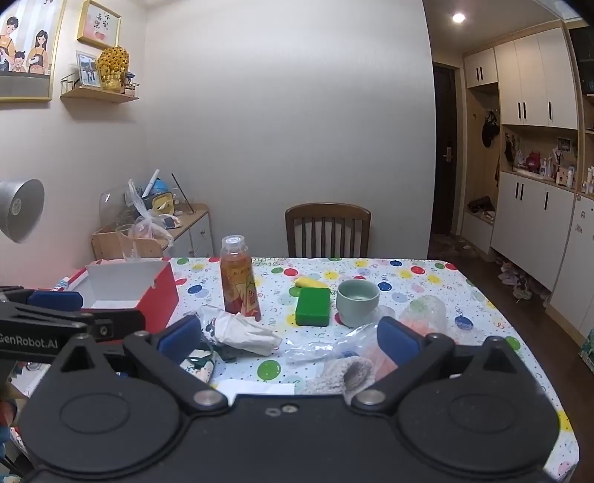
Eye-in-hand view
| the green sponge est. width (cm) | 7 |
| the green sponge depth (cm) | 56 |
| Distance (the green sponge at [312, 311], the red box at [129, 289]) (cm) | 49 |
